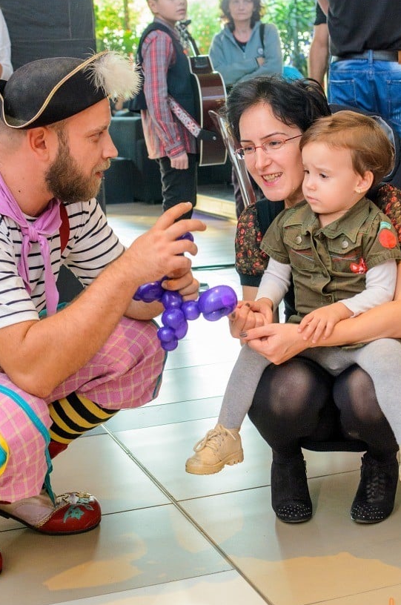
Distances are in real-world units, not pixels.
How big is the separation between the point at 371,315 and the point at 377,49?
1862mm

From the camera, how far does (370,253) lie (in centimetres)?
179

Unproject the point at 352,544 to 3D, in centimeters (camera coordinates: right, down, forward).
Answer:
(32, 50, 176)

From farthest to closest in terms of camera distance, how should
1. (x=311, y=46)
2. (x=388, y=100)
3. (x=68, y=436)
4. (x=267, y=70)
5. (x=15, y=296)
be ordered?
(x=267, y=70), (x=311, y=46), (x=388, y=100), (x=68, y=436), (x=15, y=296)

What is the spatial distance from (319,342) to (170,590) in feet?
1.88

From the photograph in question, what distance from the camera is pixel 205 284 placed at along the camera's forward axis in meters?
4.62

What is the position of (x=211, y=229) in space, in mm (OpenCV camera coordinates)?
(93, -612, 7111)

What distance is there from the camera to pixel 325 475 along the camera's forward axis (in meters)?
2.12

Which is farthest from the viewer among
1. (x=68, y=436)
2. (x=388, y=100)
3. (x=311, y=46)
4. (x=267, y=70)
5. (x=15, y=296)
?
(x=267, y=70)

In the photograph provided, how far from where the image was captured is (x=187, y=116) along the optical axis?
4.27 m

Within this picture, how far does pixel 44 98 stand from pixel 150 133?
272cm

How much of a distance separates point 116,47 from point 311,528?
438 inches

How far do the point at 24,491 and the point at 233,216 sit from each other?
20.0ft

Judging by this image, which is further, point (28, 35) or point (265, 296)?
point (28, 35)

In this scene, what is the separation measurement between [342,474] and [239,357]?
49cm

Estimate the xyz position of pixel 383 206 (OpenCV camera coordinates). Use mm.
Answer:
(408, -214, 1887)

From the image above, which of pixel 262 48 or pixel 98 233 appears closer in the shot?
pixel 98 233

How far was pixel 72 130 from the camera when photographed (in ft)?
5.71

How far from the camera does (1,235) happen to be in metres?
1.69

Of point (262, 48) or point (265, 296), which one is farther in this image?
point (262, 48)

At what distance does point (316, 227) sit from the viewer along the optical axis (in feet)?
6.08

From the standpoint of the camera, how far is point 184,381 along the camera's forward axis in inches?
120

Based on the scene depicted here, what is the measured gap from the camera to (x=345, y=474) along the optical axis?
213cm
